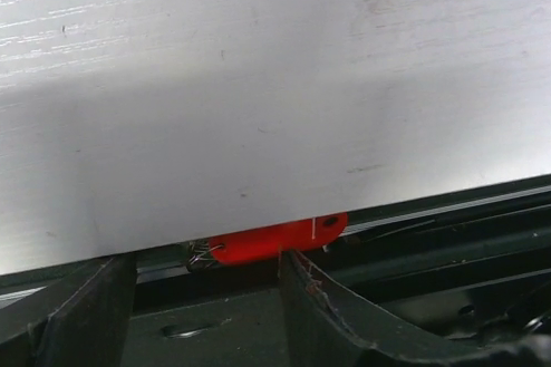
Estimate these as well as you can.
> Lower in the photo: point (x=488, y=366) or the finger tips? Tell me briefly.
In the photo, point (x=488, y=366) appears lower than the finger tips.
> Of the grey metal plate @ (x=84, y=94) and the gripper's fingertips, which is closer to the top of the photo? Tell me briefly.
The grey metal plate @ (x=84, y=94) is closer to the top edge than the gripper's fingertips.
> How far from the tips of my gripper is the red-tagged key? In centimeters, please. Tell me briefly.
My estimate: 1.8 cm.
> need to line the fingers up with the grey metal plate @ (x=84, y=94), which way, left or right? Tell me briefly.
Left, that's it.
